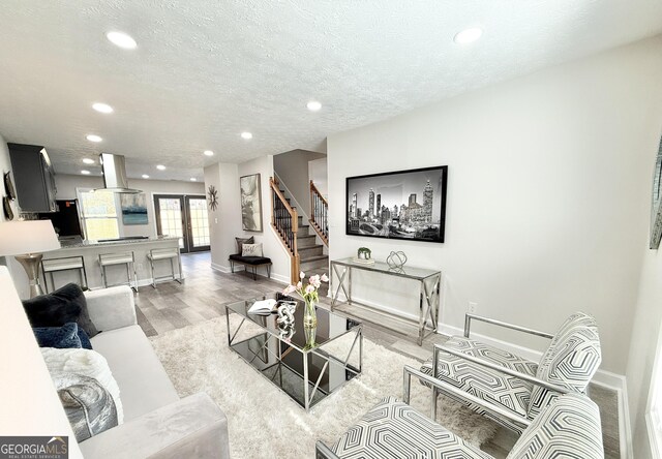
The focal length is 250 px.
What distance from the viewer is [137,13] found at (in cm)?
138

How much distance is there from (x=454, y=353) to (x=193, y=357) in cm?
232

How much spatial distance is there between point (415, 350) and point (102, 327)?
9.25 ft

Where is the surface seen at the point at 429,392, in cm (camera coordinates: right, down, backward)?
(75, 124, -194)

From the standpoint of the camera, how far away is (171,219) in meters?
8.45

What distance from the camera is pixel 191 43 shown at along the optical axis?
1636 mm

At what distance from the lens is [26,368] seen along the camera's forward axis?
2.10 ft

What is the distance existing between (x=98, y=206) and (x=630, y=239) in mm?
10105

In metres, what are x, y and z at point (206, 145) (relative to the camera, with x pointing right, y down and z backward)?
(-2.01, -1.36, -4.11)

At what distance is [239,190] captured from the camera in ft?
19.5

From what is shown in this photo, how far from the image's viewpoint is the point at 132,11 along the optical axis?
53.7 inches

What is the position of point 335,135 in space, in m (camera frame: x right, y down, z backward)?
(0.07, -1.36, -3.69)

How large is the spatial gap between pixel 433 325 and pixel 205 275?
487 centimetres

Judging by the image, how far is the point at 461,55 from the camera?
5.95 feet

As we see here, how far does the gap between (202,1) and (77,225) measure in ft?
23.8

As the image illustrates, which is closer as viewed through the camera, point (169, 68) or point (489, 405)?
point (489, 405)

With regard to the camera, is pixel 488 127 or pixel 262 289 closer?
pixel 488 127

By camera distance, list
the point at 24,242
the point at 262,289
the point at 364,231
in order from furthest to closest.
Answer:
the point at 262,289 → the point at 364,231 → the point at 24,242

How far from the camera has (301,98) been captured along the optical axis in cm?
247

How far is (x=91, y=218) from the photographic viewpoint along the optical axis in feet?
22.9

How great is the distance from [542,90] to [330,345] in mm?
3000

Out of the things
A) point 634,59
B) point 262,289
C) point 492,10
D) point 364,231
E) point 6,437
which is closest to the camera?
point 6,437
